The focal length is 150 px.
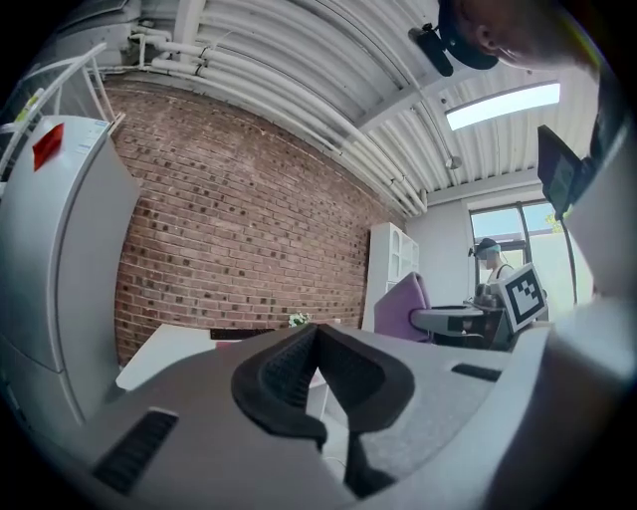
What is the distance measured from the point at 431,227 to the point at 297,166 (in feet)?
8.031

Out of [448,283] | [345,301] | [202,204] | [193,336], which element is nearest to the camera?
[193,336]

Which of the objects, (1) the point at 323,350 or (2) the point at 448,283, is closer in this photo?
(1) the point at 323,350

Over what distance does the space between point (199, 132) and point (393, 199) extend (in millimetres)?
2519

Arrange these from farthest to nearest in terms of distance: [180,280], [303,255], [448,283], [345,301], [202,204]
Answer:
[448,283]
[345,301]
[303,255]
[202,204]
[180,280]

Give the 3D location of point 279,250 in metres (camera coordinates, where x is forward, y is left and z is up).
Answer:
(1.138, 0.288, 0.016)

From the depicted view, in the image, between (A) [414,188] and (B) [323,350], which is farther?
(A) [414,188]

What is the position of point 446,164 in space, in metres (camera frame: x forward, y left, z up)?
(1.672, -1.981, 1.340)

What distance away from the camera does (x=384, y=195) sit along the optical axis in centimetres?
228.3

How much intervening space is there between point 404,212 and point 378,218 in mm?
1062

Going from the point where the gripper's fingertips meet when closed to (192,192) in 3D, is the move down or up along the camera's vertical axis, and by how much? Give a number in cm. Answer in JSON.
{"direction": "up", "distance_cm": 44.6}

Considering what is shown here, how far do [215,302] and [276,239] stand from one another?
2.019 ft

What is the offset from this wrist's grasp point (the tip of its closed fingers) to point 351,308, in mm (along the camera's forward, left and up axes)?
(1475, -383, -566)

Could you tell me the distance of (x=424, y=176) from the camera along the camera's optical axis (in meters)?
2.007

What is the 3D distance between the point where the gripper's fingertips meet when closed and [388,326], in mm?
162

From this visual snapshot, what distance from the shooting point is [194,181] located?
786 millimetres

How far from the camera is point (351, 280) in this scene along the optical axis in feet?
5.292

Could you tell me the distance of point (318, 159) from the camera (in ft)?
4.811

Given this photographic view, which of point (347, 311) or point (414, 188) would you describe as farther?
point (414, 188)

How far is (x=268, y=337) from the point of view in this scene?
0.283 feet

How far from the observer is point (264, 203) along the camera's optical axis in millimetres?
1087

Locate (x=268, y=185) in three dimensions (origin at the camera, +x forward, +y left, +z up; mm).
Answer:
(1112, 385, 533)

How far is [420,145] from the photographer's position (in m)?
1.471

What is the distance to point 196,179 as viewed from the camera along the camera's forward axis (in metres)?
0.794

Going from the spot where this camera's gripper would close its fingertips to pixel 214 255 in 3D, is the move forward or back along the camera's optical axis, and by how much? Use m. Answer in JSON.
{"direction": "forward", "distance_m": 0.750}

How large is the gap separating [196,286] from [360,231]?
1.691 m

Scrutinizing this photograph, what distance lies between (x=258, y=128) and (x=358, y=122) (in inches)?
40.96
